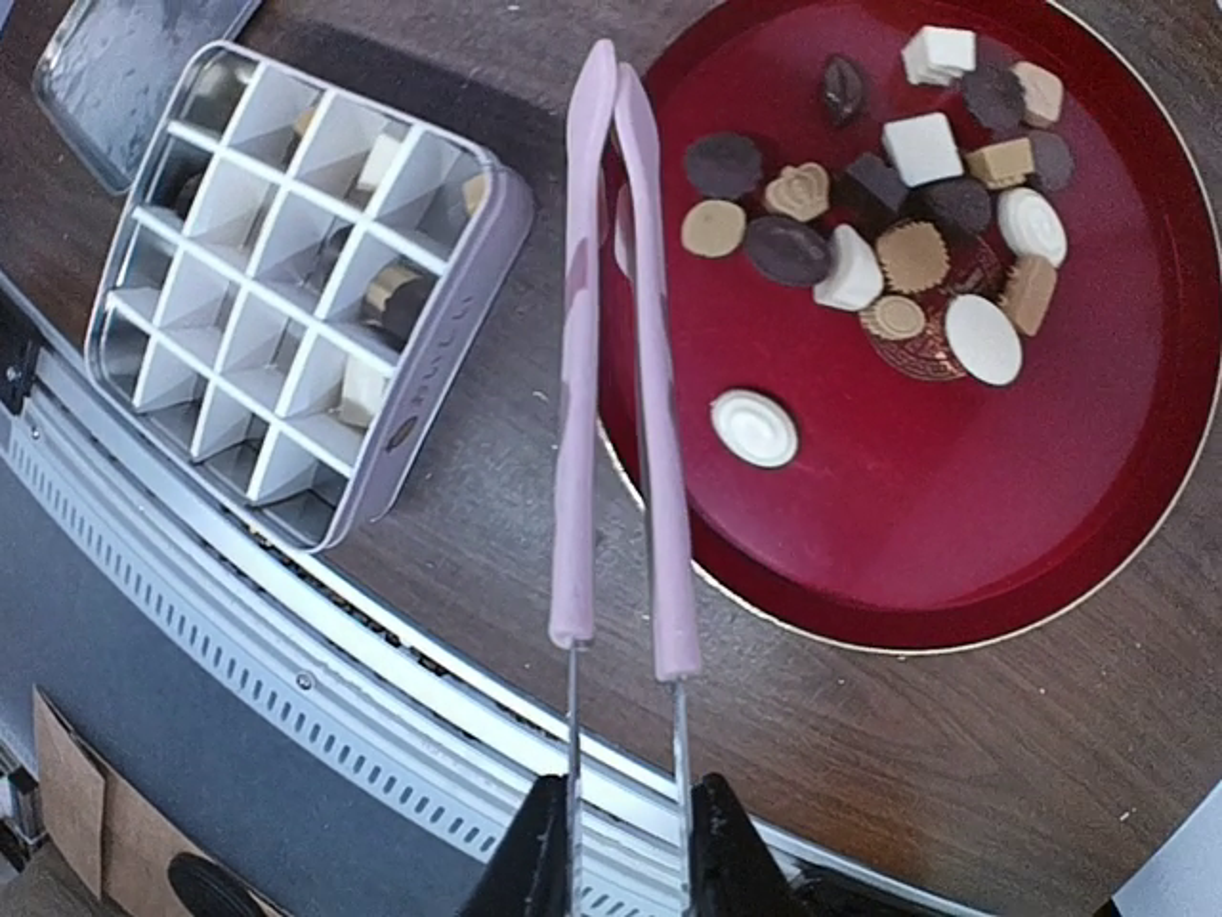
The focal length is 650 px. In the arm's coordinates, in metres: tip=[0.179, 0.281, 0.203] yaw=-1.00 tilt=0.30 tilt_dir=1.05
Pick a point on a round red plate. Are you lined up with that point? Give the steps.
Round red plate: at (944, 514)
Going straight down, the gripper lands at: (690, 514)
Gap right in the image ≈ 0.115 m
Gap up in the image ≈ -0.002 m
Image right, in the arm's axes = (cos(yaw), sin(yaw)) = (cos(-1.00), sin(-1.00)) = (0.540, -0.841)
Image up, in the arm's axes = (-sin(yaw), cos(yaw)) = (0.841, 0.540)
Move = gap right × image right + gap up × image up = 0.115 × (0.540, -0.841) + (-0.002) × (0.841, 0.540) = (0.060, -0.098) m
Target = tip + move = (0.179, 0.281) + (0.060, -0.098) = (0.239, 0.183) m
Distance to move = √(0.060² + (-0.098)²) = 0.115 m
Lined up (within 0.02 m)? 0.115 ≥ 0.02, so no
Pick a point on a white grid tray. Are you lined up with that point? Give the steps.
White grid tray: at (235, 342)
Going straight down, the gripper lands at: (690, 514)
Gap right in the image ≈ -0.194 m
Gap up in the image ≈ 0.083 m
Image right, in the arm's axes = (cos(yaw), sin(yaw)) = (cos(-1.00), sin(-1.00)) = (0.540, -0.841)
Image up, in the arm's axes = (-sin(yaw), cos(yaw)) = (0.841, 0.540)
Move = gap right × image right + gap up × image up = -0.194 × (0.540, -0.841) + 0.083 × (0.841, 0.540) = (-0.035, 0.208) m
Target = tip + move = (0.179, 0.281) + (-0.035, 0.208) = (0.144, 0.489) m
Distance to move = √((-0.035)² + 0.208²) = 0.211 m
Lined up (within 0.02 m)? 0.211 ≥ 0.02, so no
